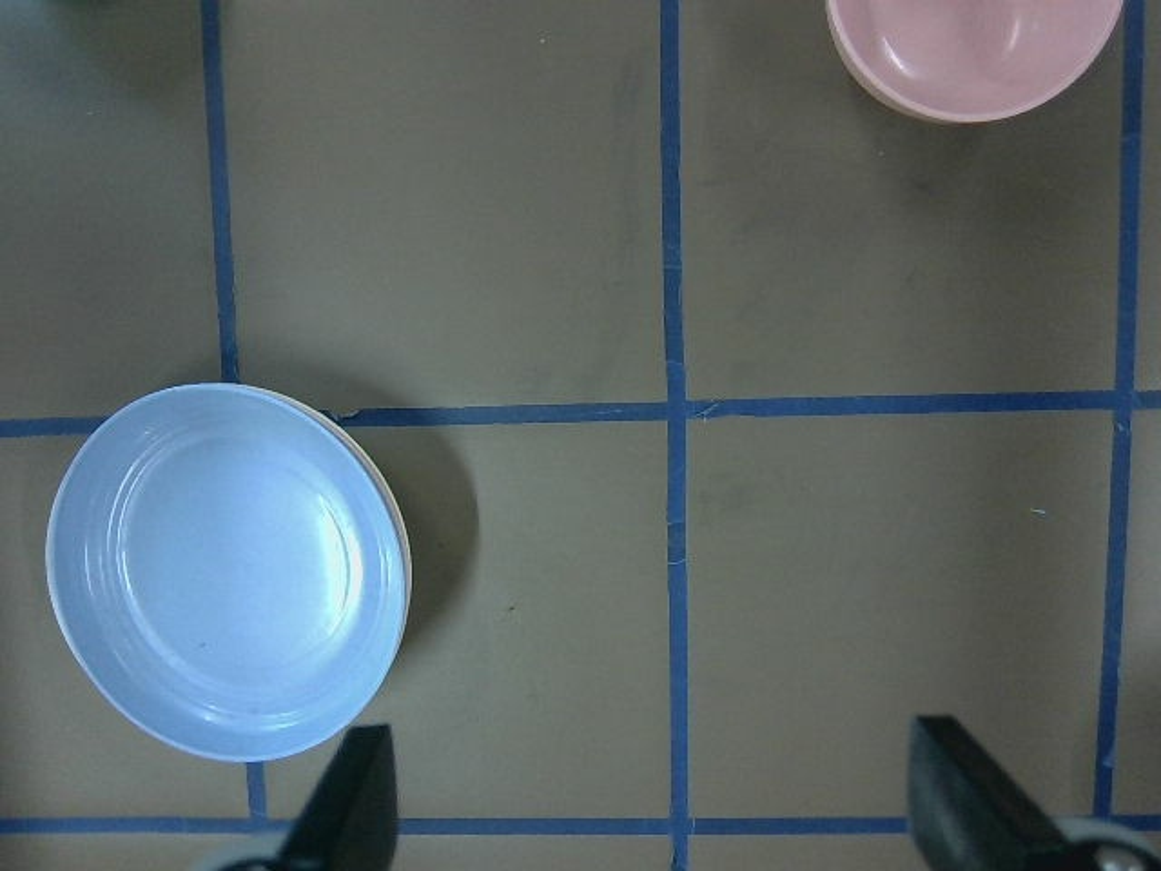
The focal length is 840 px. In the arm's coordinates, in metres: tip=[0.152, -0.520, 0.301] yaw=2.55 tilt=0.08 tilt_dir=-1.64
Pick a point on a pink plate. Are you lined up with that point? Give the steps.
Pink plate: pixel (936, 58)
Spot straight below the gripper: (631, 517)
Gap right in the picture ≈ 0.162 m
Gap up in the picture ≈ 0.236 m
Picture right, in the arm's axes = (cos(yaw), sin(yaw)) = (cos(2.55), sin(2.55)) = (-0.830, 0.558)
Picture up, in the arm's axes = (-sin(yaw), cos(yaw)) = (-0.558, -0.830)
Move = gap right × picture right + gap up × picture up = 0.162 × (-0.830, 0.558) + 0.236 × (-0.558, -0.830) = (-0.266, -0.105) m
New position = tip + move = (0.152, -0.520) + (-0.266, -0.105) = (-0.114, -0.625) m
Distance to move = √((-0.266)² + (-0.105)²) = 0.286 m
Lined up (within 0.02 m)? 0.286 ≥ 0.02, so no
